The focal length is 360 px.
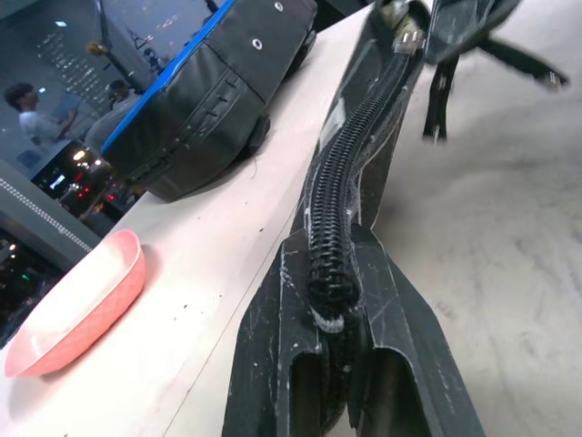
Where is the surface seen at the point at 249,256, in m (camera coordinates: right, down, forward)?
(-0.031, 0.025, 0.265)

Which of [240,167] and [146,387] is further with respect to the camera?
[240,167]

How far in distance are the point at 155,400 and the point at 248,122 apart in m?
0.284

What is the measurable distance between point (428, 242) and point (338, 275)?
0.390ft

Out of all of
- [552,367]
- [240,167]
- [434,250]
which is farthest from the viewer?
[240,167]

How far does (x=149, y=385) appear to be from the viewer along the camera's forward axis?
224 mm

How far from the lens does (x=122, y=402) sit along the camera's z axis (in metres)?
0.229

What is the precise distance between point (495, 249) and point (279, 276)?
0.365 feet

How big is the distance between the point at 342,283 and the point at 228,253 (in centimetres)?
23.3

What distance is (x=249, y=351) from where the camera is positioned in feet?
0.202

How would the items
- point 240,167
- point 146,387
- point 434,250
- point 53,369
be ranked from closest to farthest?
1. point 434,250
2. point 146,387
3. point 53,369
4. point 240,167

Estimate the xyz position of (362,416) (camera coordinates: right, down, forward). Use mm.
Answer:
(13, 35, 66)

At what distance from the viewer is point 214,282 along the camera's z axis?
10.57 inches

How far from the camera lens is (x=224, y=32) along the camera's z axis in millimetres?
397

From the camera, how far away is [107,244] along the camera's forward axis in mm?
400

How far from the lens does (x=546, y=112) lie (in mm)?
181

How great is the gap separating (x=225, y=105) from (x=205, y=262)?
175 mm

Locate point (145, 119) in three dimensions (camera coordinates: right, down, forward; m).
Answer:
(-0.150, -0.104, 0.370)

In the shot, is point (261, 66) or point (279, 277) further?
point (261, 66)

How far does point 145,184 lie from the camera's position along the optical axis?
17.50 inches

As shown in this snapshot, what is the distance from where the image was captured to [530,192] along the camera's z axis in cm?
15.5

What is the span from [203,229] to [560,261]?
28.8 cm
